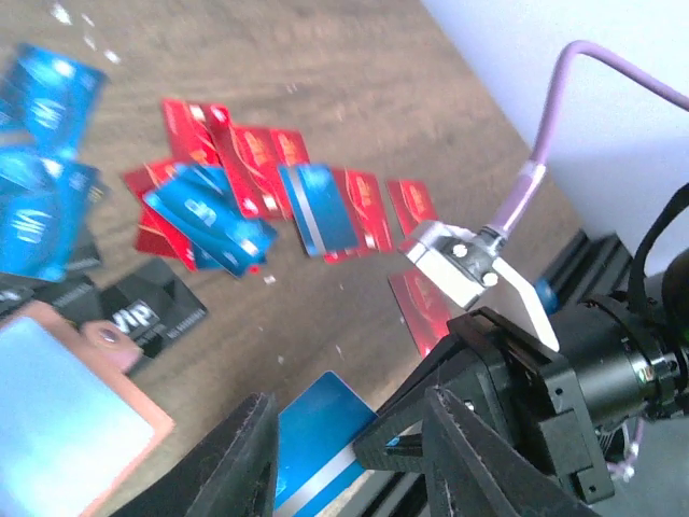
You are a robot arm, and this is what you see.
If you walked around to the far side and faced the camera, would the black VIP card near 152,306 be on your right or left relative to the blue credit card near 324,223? right
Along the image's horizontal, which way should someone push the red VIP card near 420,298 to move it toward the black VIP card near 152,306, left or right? left
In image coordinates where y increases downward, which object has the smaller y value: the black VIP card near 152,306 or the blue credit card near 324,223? the blue credit card
